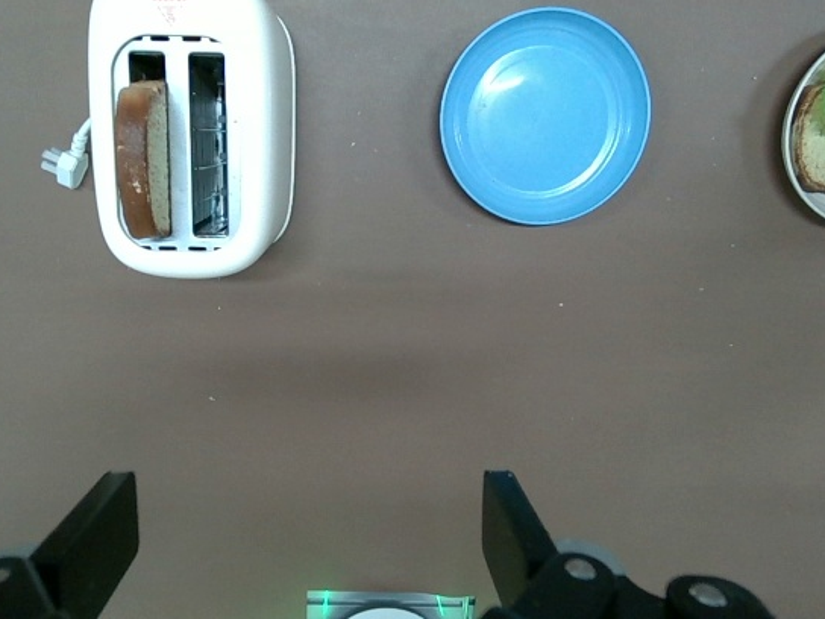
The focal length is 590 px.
If I draw an arrow from the gripper to the toaster, does it point left or right? -> left
A card covers exactly one half of the image, right or left. Which half must it be if the toaster is hidden? -> left
